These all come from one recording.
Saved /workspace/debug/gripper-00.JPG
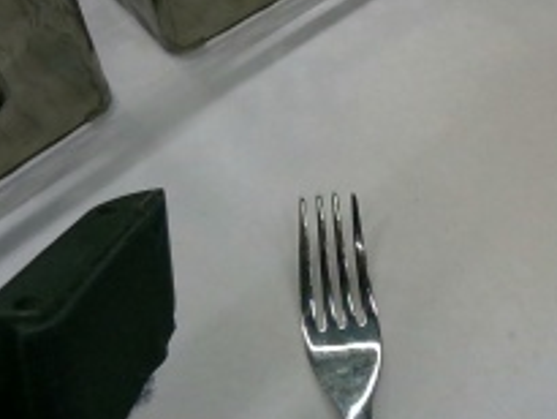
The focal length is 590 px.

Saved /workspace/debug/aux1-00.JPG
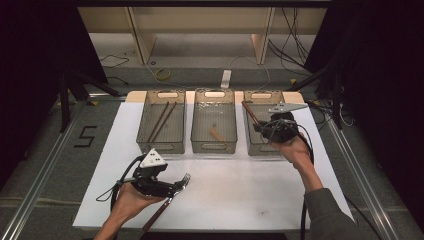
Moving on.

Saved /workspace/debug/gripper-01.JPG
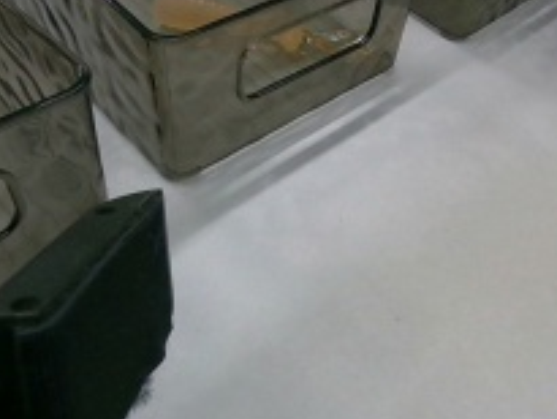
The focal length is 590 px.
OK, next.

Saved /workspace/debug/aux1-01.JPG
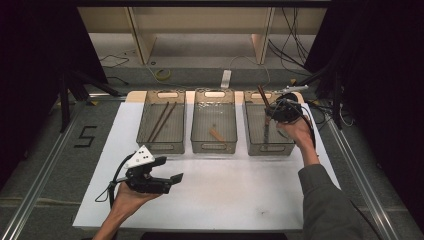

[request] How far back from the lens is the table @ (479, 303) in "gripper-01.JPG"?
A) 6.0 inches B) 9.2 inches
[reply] B) 9.2 inches
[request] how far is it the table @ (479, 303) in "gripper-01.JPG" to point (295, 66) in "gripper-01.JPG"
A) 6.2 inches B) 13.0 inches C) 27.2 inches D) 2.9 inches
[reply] A) 6.2 inches
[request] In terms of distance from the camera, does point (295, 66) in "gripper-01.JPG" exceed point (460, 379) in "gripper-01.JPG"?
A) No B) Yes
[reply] B) Yes
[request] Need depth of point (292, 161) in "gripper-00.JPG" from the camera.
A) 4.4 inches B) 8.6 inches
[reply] B) 8.6 inches
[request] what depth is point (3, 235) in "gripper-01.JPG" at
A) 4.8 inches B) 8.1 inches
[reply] B) 8.1 inches
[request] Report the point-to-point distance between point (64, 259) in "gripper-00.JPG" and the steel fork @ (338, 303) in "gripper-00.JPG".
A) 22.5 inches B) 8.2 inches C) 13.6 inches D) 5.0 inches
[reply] D) 5.0 inches
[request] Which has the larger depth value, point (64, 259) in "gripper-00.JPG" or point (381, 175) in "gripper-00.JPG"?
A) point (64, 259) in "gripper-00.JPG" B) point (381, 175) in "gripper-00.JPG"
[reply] B) point (381, 175) in "gripper-00.JPG"
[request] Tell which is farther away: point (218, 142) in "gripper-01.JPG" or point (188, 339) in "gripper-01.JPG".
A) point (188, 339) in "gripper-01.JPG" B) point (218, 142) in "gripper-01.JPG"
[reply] B) point (218, 142) in "gripper-01.JPG"
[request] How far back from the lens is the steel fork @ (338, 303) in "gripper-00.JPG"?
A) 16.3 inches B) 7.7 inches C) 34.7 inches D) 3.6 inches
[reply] B) 7.7 inches
